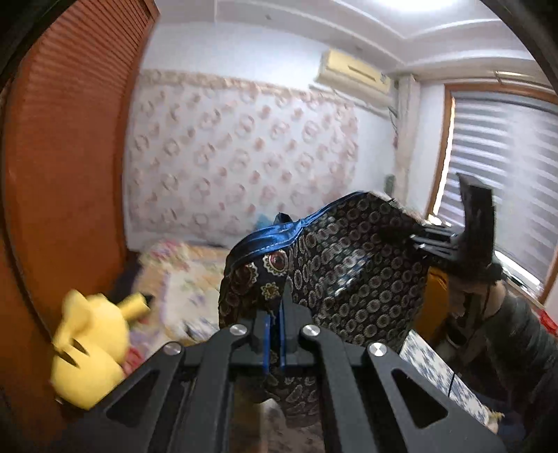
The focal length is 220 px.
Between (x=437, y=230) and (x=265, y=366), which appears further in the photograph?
(x=437, y=230)

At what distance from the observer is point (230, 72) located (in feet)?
5.024

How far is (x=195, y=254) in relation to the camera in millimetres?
1248

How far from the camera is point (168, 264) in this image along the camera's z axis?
3.537 ft

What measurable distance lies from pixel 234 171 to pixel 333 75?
1361 mm

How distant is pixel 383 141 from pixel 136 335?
2.755 m

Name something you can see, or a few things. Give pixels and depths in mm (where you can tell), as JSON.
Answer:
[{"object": "wall", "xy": [244, 150], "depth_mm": 1862}, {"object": "dark blue cloth", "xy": [349, 275]}]

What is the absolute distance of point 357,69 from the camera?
5.194 feet

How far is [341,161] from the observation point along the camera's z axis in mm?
2107

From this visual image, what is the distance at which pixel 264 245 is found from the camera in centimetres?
12.3

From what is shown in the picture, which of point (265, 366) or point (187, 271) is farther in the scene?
point (187, 271)

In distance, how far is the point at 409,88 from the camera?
5.208 ft

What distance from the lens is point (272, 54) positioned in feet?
5.039

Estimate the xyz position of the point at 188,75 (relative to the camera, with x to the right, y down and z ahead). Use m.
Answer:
(-0.801, -1.422, 1.434)

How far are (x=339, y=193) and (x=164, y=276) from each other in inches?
74.67

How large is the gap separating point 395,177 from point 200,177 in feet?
6.572

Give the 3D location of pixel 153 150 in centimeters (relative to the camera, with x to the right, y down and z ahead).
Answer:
(-111.7, -74.8, 161.4)

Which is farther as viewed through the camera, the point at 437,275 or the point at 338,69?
the point at 338,69
